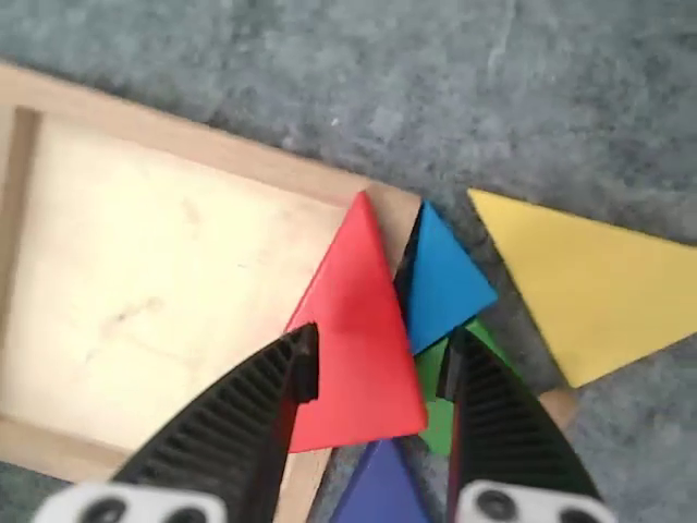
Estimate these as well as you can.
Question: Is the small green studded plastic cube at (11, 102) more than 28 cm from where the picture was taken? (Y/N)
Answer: I'd need a view that shows the small green studded plastic cube, and this one doesn't.

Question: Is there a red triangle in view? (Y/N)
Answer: Y.

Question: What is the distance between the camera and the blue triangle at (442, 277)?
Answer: 14.3 cm.

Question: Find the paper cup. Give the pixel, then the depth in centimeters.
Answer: This photo doesn't show any paper cup.

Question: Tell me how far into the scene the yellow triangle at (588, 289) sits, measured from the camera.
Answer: 14.5 cm.

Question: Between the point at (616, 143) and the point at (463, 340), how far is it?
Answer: 7.8 cm.

